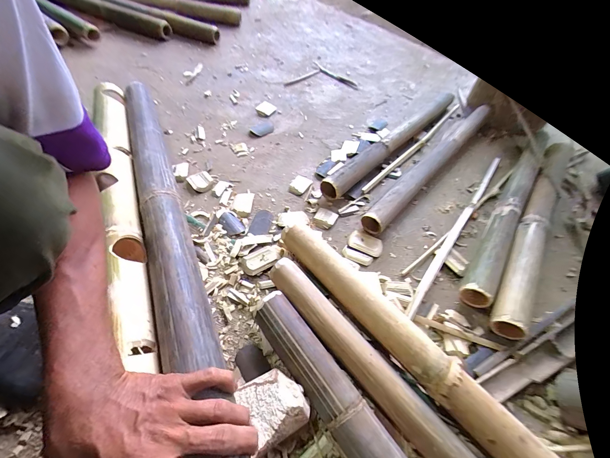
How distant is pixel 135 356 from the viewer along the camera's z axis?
0.998 ft

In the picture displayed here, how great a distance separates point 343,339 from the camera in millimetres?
376

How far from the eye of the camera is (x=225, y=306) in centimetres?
44.4

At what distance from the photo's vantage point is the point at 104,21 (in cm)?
98.5

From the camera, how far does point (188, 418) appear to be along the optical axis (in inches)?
9.62

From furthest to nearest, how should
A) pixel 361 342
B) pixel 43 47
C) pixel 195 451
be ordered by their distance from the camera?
pixel 361 342 > pixel 195 451 > pixel 43 47

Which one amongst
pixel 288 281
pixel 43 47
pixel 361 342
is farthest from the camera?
pixel 288 281

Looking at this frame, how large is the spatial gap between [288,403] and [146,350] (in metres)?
0.179

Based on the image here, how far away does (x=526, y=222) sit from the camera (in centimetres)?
55.6

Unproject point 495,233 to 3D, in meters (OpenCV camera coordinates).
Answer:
(0.375, 0.009, 0.527)

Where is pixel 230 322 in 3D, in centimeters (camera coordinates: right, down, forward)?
(-12.0, 15.1, 43.2)

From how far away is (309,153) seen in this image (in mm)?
703

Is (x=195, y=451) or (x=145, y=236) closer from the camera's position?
(x=195, y=451)

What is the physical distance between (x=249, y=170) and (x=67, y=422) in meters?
0.528

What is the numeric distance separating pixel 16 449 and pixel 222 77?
3.104ft

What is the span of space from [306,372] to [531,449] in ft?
0.871

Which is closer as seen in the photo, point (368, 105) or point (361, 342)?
point (361, 342)

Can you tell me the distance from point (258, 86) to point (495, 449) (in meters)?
0.974

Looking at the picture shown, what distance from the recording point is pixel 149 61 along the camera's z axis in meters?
0.905

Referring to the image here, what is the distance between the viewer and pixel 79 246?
0.267 m

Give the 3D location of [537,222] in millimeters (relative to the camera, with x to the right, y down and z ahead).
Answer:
(471, -13, 543)

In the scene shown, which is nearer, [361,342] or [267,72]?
[361,342]

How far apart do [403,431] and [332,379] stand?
0.367ft
